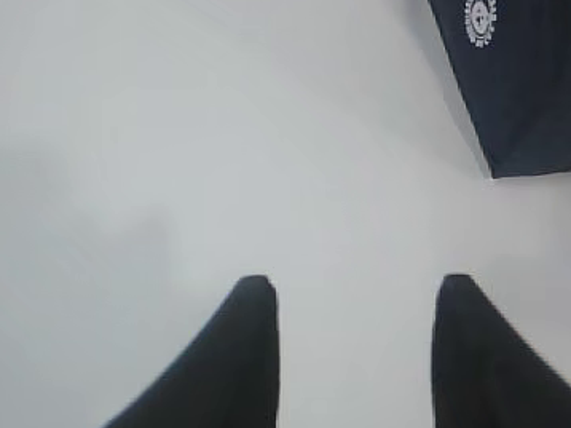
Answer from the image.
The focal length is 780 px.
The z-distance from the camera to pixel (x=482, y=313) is 4.2 in.
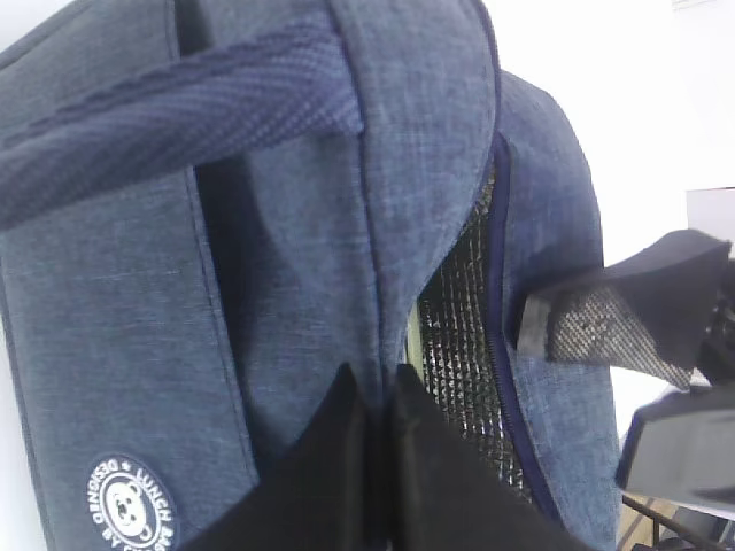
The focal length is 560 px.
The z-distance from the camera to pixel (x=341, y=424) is 3.6 in.
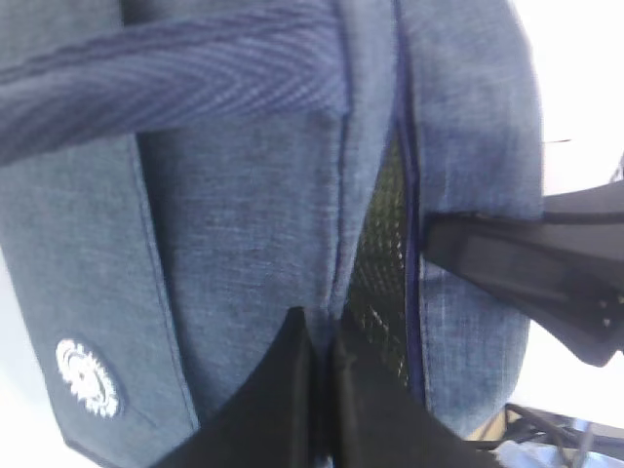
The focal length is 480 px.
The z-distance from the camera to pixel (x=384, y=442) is 2.6 in.
